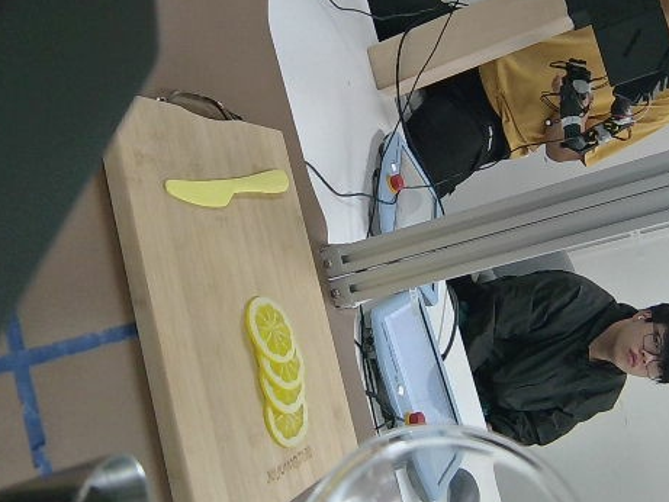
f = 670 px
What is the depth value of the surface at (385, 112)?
About 1352mm
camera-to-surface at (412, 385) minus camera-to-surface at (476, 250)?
About 403mm
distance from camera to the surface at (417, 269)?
About 674mm
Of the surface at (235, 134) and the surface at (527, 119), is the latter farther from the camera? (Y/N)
Y
